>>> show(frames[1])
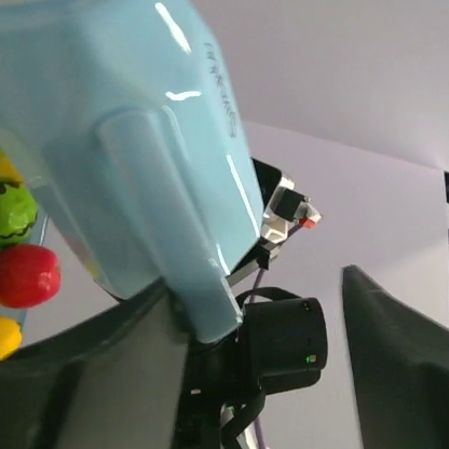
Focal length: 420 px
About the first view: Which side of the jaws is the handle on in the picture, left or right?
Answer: left
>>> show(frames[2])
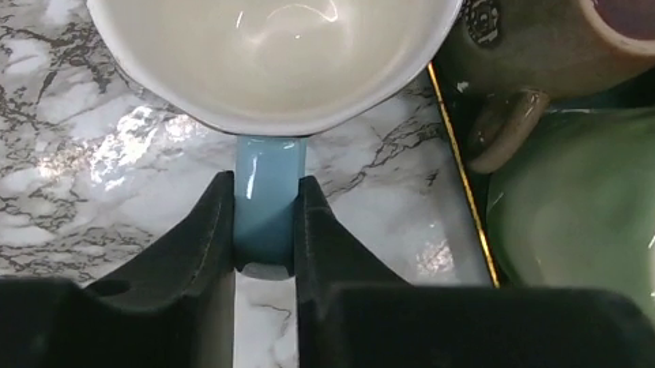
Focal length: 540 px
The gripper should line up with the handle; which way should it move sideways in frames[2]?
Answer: right
